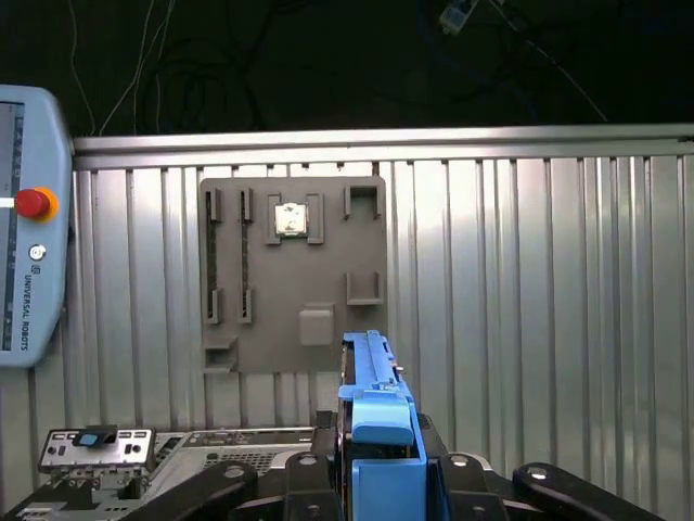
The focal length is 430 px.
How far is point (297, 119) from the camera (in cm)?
130.2
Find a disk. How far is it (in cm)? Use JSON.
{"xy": [374, 417], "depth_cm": 12.6}
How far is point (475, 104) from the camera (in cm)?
131.3
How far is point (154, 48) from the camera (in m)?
1.290
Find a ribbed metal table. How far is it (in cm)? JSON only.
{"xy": [521, 305], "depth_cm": 49.2}
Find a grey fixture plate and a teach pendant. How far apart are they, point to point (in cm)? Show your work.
Grey fixture plate: at (294, 272), depth ≈ 47.4 cm
Teach pendant: at (27, 272), depth ≈ 44.2 cm
Difference across the image ≈ 27.5 cm
Depth difference = 47.4 − 44.2 = 3.2 cm
Distance = √(difference across the image² + depth difference²) = √(27.5² + 3.2²) = 27.7 cm
